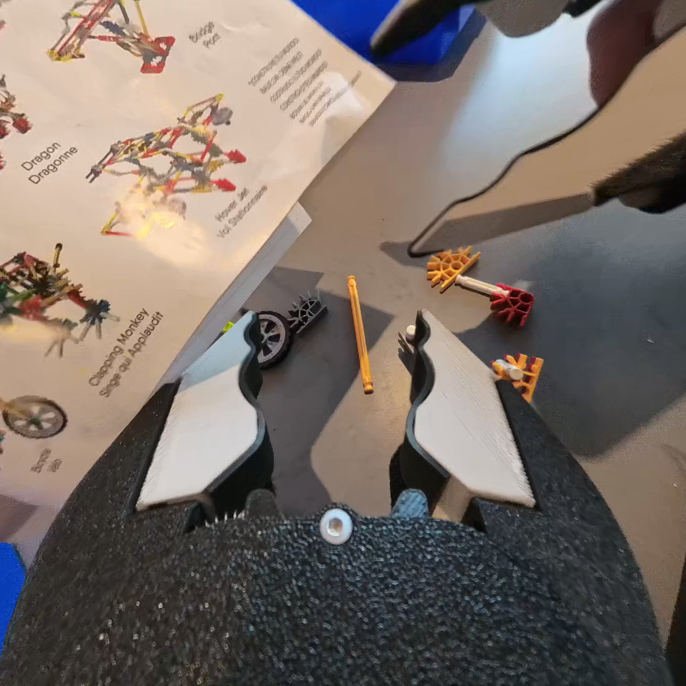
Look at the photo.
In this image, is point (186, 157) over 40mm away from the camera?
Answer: yes
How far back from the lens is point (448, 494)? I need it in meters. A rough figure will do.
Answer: 0.06m
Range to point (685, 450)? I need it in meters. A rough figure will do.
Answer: 0.14m
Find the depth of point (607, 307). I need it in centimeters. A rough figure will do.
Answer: 17cm
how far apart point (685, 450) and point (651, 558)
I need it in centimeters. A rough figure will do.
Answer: 5cm
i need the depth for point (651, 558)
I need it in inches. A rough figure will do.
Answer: 5in
